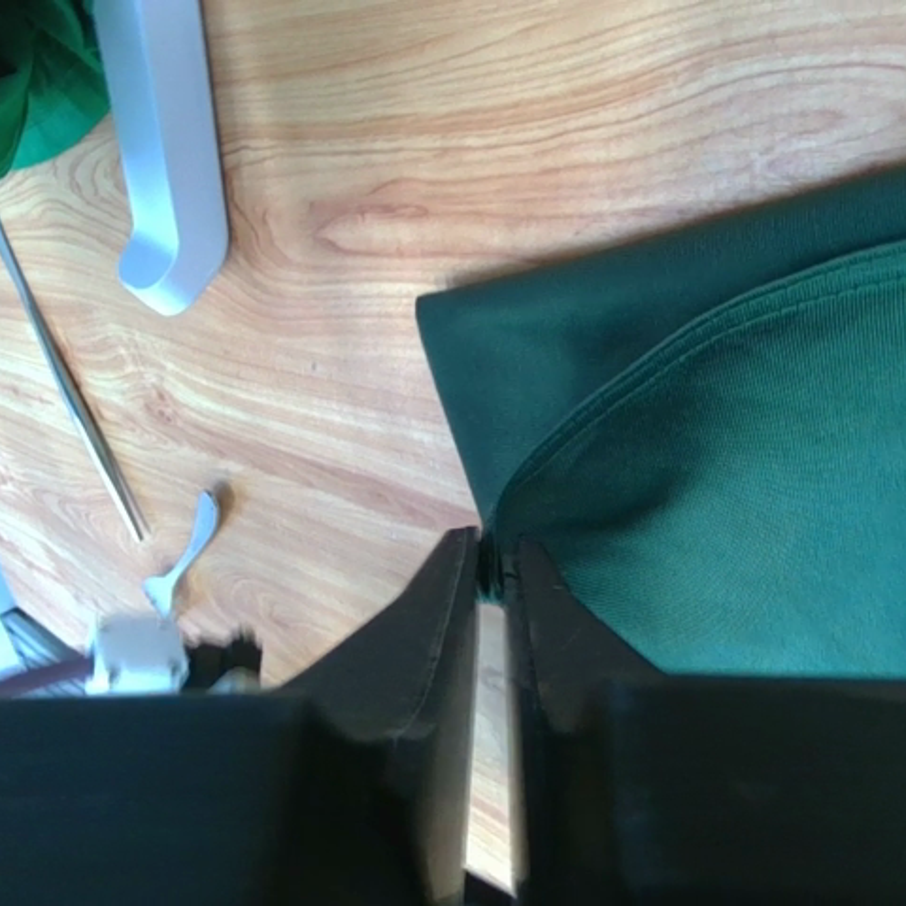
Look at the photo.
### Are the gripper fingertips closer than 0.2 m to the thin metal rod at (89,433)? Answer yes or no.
no

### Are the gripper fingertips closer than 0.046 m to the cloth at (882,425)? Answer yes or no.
no

